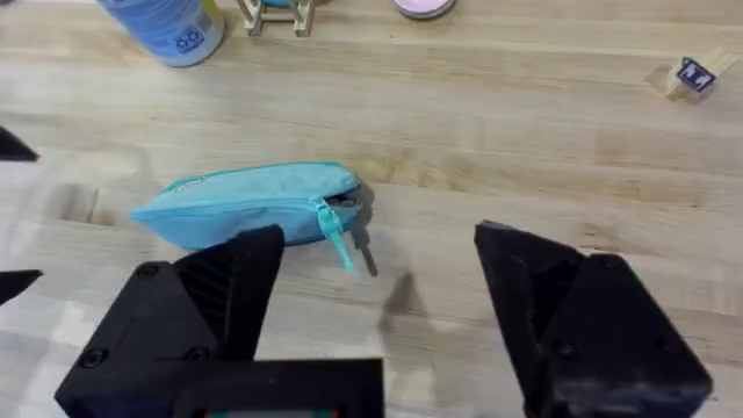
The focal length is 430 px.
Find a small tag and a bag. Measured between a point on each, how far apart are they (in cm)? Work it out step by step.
Small tag: pixel (695, 74), depth ≈ 40.8 cm
Bag: pixel (250, 206), depth ≈ 38.9 cm
Gap in the image plane ≈ 44.1 cm
Depth gap = 40.8 − 38.9 = 1.9 cm
Straight-line distance = √(gap in the image plane² + depth gap²) = √(44.1² + 1.9²) = 44.1 cm
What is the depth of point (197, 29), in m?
0.523
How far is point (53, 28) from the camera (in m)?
0.620
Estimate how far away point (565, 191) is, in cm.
44.3
